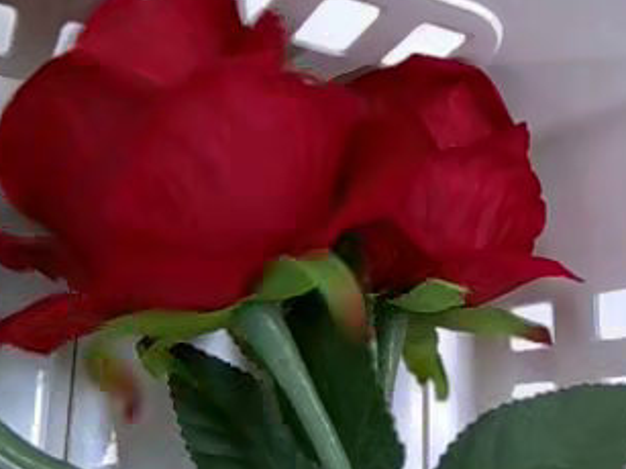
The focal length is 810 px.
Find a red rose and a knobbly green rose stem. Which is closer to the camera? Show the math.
Red rose: at (166, 149), depth ≈ 14.1 cm
Knobbly green rose stem: at (268, 335), depth ≈ 16.5 cm
Compare the depths: 14.1 < 16.5
Answer: red rose
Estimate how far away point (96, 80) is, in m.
0.148
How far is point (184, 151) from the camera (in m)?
0.141
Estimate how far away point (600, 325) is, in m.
0.232
